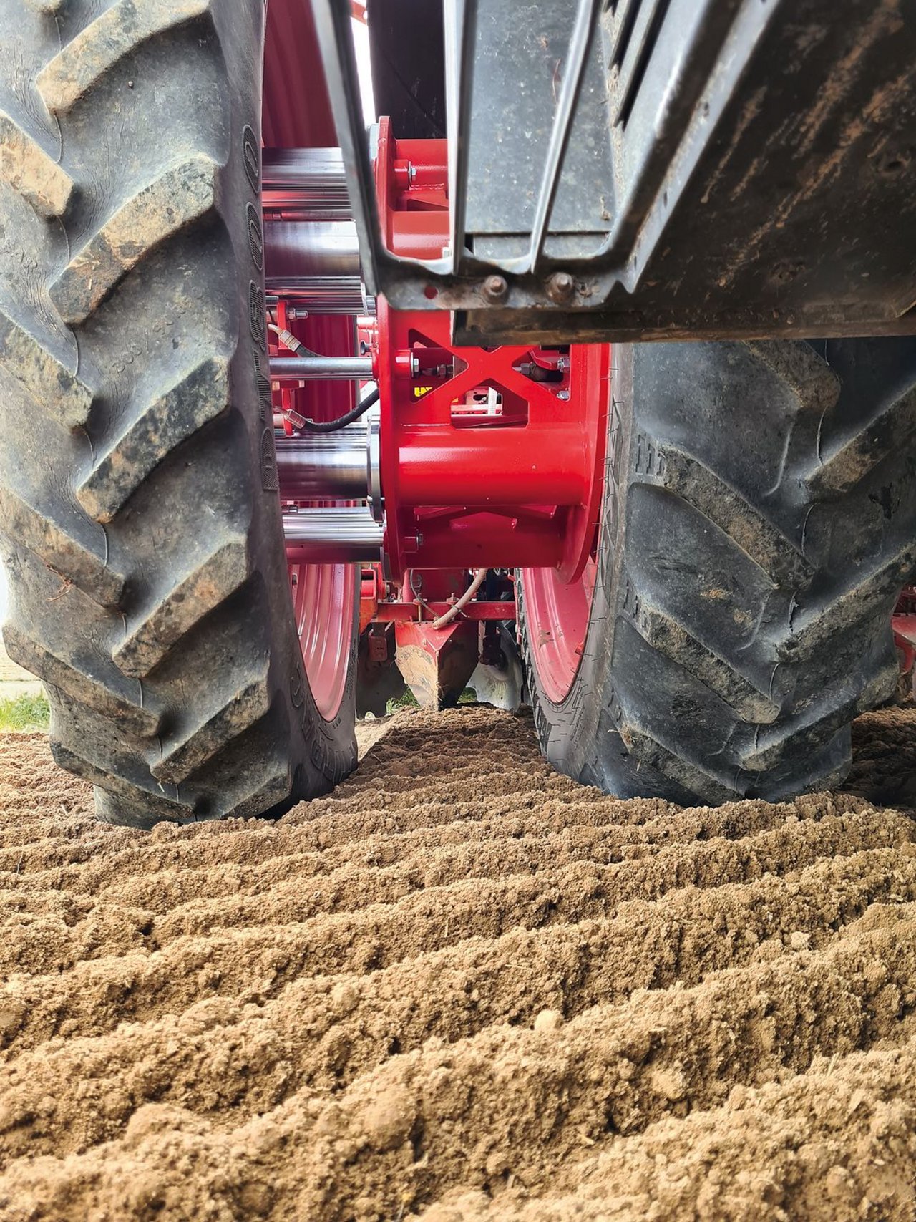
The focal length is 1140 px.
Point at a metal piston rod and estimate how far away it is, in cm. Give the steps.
Position in the image: (333, 535)
Edge pixels: (285, 535), (383, 534)
Size in the image = sqrt((383 - 285)^2 + (535 - 534)^2) = 98 px
Actual size: about 14.9 cm
Distance = focal length * actual size / size in the image = 1140 * 14.9 / 98 = 173.3 cm
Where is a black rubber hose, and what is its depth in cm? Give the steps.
Position in the image: (342, 418)
Edge pixels: (307, 432), (378, 399)
Size in the image = sqrt((378 - 307)^2 + (432 - 399)^2) = 78 px
Actual size: about 11.7 cm
Distance = focal length * actual size / size in the image = 1140 * 11.7 / 78 = 171.0 cm
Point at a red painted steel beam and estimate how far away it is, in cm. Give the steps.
Position in the image: (491, 466)
Edge pixels: (401, 463), (584, 466)
Size in the image = sqrt((584 - 401)^2 + (466 - 463)^2) = 183 px
Actual size: about 26.4 cm
Distance = focal length * actual size / size in the image = 1140 * 26.4 / 183 = 164.5 cm
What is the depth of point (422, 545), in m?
1.87
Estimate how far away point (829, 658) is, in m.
1.36
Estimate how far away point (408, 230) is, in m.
1.61
